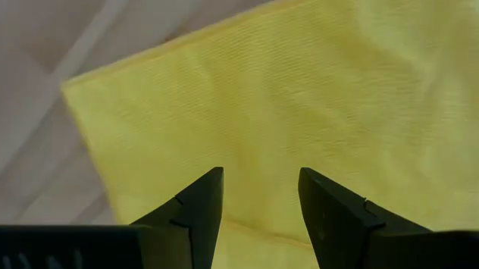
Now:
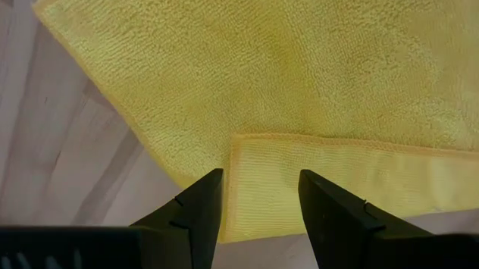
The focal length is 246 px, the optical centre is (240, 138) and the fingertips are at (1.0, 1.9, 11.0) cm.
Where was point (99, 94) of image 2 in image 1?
[89, 159]
